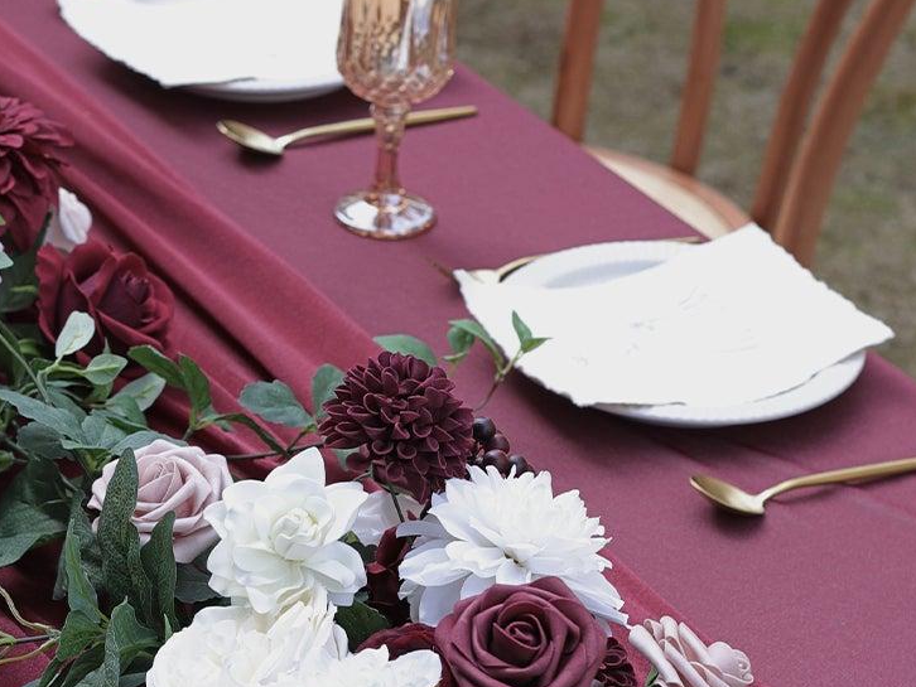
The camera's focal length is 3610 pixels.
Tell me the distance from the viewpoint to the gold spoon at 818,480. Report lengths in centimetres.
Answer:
202 cm
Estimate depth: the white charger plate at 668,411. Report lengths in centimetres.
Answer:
204 cm
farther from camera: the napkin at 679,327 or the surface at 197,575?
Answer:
The napkin at 679,327
